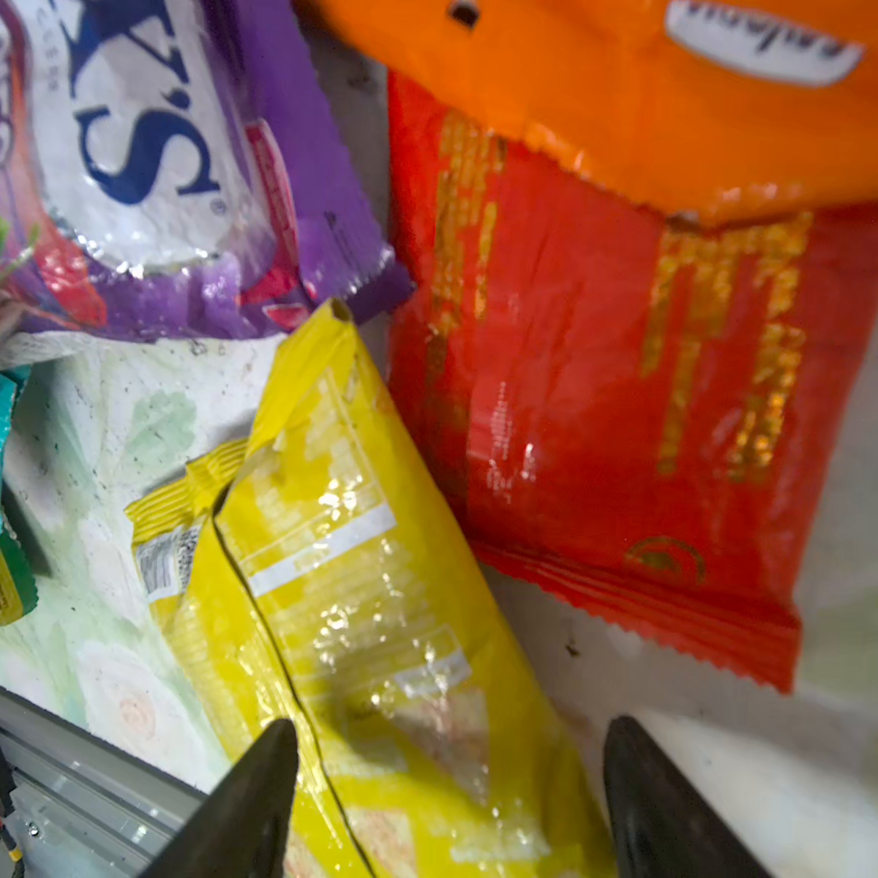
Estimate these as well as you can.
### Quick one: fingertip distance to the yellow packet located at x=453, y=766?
0.005 metres

